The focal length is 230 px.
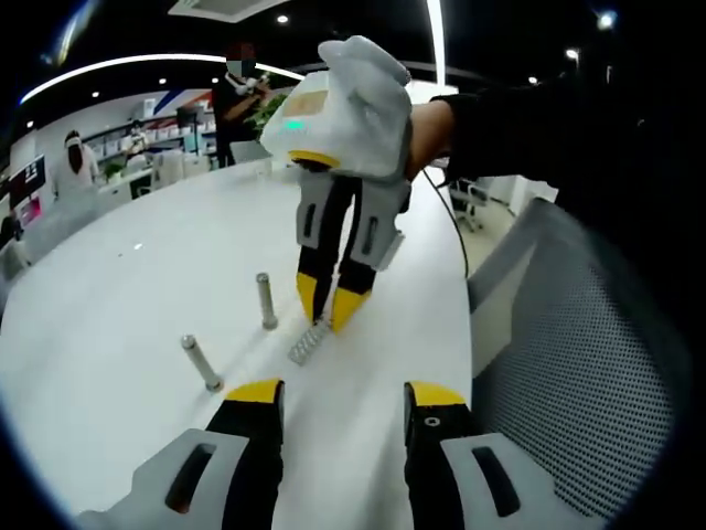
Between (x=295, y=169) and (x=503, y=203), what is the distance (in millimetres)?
4626

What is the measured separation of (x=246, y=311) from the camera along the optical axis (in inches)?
9.05

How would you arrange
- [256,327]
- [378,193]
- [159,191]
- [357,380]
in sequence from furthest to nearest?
[159,191]
[256,327]
[357,380]
[378,193]

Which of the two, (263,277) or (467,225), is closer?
(263,277)

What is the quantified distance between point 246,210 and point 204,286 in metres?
0.297

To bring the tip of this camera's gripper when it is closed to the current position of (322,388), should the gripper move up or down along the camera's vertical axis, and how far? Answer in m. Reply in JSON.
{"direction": "down", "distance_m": 0.032}

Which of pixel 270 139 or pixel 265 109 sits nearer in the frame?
pixel 270 139

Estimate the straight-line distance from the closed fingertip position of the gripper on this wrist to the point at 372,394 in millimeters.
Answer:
64

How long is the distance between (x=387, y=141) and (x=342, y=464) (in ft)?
0.642

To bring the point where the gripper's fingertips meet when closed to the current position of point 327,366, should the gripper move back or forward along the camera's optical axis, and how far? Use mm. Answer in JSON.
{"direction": "forward", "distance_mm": 71}

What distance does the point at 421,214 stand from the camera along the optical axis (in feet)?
1.824

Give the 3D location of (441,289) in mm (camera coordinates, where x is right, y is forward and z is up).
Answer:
(120, 293, -21)

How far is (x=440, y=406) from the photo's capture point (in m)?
0.078

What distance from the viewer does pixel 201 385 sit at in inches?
5.84

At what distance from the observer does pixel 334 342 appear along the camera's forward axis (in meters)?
0.209

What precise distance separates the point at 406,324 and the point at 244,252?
0.258 metres

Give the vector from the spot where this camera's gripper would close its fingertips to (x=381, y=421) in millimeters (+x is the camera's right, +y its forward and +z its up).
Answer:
(18, 32, -50)

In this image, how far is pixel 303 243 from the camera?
0.181 metres

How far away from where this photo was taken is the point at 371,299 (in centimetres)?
26.6

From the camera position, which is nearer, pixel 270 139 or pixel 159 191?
pixel 270 139

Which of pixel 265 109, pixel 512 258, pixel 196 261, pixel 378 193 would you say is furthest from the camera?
pixel 265 109

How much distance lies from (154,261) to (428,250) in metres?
0.475

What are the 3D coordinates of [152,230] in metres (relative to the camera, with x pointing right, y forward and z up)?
(-0.460, 0.390, 0.101)

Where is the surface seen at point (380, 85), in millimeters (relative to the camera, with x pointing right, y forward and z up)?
(13, 82, 87)

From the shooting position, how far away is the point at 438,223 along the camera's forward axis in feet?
1.683

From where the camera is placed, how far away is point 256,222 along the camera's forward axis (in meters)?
0.435

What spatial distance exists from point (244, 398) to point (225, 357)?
0.382 feet
